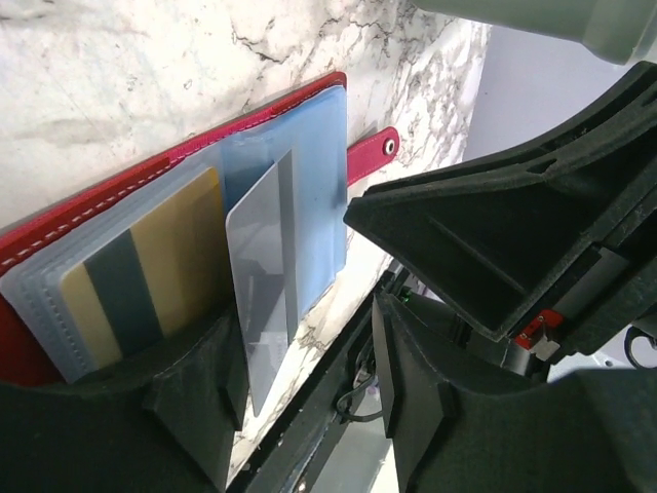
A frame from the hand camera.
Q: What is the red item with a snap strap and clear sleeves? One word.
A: Wallet
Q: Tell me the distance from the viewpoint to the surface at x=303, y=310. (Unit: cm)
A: Somewhere near 18.2 cm.
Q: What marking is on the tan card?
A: A dark stripe
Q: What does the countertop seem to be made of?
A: It seems to be made of marble or a marble-look material.
